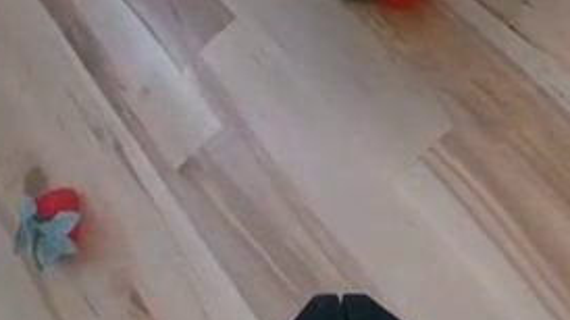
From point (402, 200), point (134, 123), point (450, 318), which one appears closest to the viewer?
point (450, 318)

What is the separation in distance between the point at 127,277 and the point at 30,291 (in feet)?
0.211

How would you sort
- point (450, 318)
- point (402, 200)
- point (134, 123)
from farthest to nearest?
1. point (134, 123)
2. point (402, 200)
3. point (450, 318)

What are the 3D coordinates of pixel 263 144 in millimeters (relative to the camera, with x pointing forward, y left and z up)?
(342, 11, 7)

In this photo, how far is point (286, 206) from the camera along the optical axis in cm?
32.5

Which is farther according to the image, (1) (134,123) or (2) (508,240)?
(1) (134,123)

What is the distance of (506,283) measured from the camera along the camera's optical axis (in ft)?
0.895

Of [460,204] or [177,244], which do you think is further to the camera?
[177,244]

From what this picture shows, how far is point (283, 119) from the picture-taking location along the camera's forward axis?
1.124 feet

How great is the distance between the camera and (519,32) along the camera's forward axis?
0.311 metres

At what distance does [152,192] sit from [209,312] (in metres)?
0.076

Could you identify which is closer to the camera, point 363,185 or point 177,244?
point 363,185

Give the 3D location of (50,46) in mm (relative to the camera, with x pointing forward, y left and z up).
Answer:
(429, 147, 71)

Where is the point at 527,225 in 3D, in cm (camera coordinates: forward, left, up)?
(27.8, -10.0, -2.7)

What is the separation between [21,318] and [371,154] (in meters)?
0.209

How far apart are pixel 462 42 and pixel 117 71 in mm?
198

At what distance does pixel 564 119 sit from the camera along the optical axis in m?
0.288

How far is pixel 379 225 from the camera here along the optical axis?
30.3 centimetres

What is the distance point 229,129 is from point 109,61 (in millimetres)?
101

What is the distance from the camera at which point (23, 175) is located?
0.399m

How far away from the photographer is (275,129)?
0.342 m

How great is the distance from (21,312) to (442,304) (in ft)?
0.745

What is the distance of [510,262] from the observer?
0.902ft
